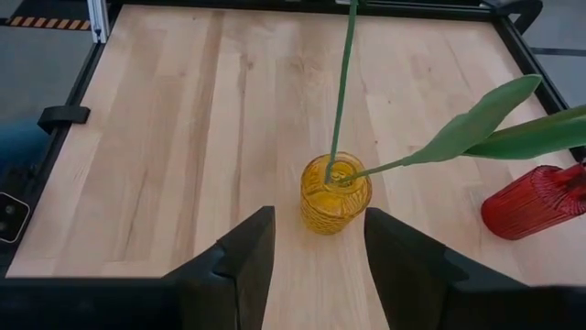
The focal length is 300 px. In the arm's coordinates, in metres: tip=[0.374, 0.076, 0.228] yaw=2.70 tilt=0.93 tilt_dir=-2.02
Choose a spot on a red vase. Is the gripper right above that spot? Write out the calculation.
Red vase: pixel (542, 200)
Going straight down, the gripper lands at: (301, 307)
Error right in the image ~ 0.244 m
Error up in the image ~ 0.091 m
Image right, in the arm's axes = (cos(yaw), sin(yaw)) = (cos(2.70), sin(2.70)) = (-0.904, 0.427)
Image up, in the arm's axes = (-sin(yaw), cos(yaw)) = (-0.427, -0.904)
Move = error right * image right + error up * image up = 0.244 * (-0.904, 0.427) + 0.091 * (-0.427, -0.904) = (-0.259, 0.022) m
Target = tip + move = (0.374, 0.076) + (-0.259, 0.022) = (0.115, 0.098) m
Distance to move = sqrt((-0.259)**2 + 0.022**2) = 0.260 m
Lined up (within 0.02 m)? 0.260 >= 0.02, so no
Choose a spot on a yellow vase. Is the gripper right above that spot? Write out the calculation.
Yellow vase: pixel (334, 202)
Going straight down, the gripper lands at: (301, 307)
Error right in the image ~ 0.028 m
Error up in the image ~ 0.077 m
Image right, in the arm's axes = (cos(yaw), sin(yaw)) = (cos(2.70), sin(2.70)) = (-0.904, 0.427)
Image up, in the arm's axes = (-sin(yaw), cos(yaw)) = (-0.427, -0.904)
Move = error right * image right + error up * image up = 0.028 * (-0.904, 0.427) + 0.077 * (-0.427, -0.904) = (-0.058, -0.058) m
Target = tip + move = (0.374, 0.076) + (-0.058, -0.058) = (0.316, 0.018) m
Distance to move = sqrt((-0.058)**2 + (-0.058)**2) = 0.082 m
Lined up (within 0.02 m)? 0.082 >= 0.02, so no
